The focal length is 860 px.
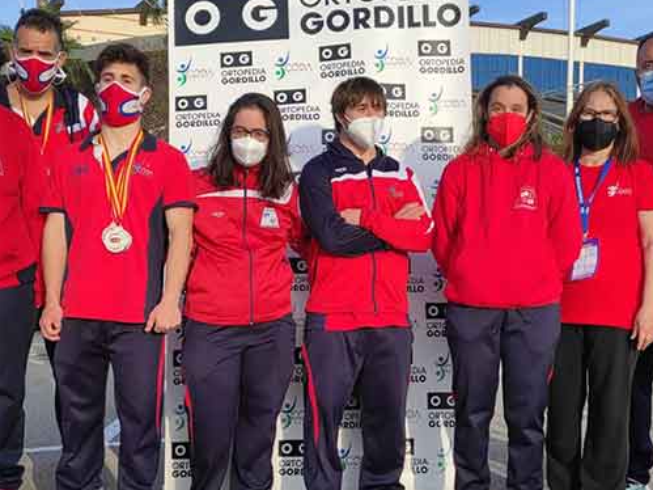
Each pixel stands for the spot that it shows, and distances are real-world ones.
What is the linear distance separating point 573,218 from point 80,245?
2.34 m

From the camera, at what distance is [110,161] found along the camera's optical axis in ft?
13.6

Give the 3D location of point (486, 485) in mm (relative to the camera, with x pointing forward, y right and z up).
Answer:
(4222, 781, -1175)

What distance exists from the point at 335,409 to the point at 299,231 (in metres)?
0.91

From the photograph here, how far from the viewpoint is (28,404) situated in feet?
25.1

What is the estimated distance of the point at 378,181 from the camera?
4.33m

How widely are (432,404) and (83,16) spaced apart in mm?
53285

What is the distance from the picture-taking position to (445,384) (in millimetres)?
4884

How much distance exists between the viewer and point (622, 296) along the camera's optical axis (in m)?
4.17

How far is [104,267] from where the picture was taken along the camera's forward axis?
4.03 metres

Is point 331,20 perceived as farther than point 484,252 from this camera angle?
Yes

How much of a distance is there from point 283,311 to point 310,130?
1254 millimetres

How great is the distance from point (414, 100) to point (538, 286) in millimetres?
1426

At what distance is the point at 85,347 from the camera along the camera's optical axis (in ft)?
13.3

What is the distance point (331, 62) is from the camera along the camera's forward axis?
498cm

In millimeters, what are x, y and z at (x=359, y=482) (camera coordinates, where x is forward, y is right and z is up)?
(4623, 175, -1275)

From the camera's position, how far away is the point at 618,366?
4174 millimetres

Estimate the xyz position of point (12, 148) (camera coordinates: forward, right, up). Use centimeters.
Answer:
(430, -158, 48)

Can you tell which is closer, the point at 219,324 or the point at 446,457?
the point at 219,324

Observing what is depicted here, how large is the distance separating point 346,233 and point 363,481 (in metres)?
1.33
